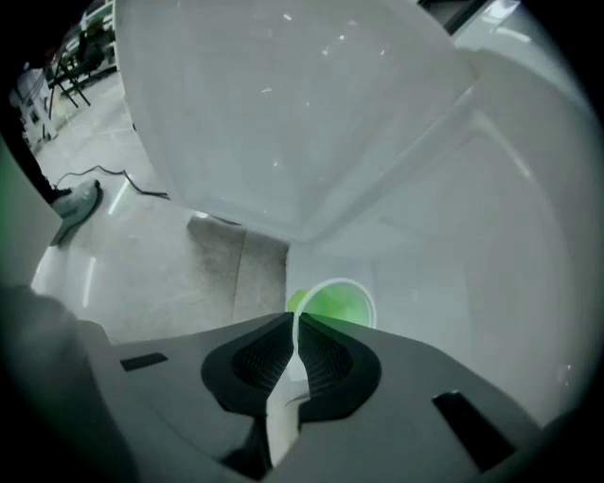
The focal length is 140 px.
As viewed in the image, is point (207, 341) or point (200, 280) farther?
point (200, 280)

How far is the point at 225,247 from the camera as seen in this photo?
1.023 feet

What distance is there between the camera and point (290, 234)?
29.5cm

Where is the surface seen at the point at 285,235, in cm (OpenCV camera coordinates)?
(-3.5, -1.3, 29.6)

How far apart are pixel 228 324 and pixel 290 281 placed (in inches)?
6.53

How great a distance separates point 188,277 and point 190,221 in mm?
134

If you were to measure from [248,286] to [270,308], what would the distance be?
7.0cm

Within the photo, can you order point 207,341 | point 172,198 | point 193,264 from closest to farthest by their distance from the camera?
point 207,341 → point 172,198 → point 193,264

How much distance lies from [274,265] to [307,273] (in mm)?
88

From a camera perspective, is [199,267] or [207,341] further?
[199,267]

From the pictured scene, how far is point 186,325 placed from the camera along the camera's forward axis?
0.227m

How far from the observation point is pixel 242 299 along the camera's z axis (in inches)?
11.45

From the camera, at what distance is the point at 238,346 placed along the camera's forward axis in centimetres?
6.0

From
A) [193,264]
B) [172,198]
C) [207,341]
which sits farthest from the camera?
[193,264]

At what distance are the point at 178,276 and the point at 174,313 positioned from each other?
0.081 meters

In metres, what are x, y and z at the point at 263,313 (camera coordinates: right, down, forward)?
(-0.086, 0.161, 0.298)

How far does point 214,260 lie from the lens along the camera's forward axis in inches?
11.53

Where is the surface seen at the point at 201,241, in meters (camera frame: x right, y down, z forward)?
(-0.234, -0.001, 0.293)

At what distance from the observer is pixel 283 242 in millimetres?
369

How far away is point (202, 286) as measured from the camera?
0.873 feet

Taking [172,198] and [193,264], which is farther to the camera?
[193,264]

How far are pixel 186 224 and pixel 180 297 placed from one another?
0.555ft

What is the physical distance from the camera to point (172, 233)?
269 mm
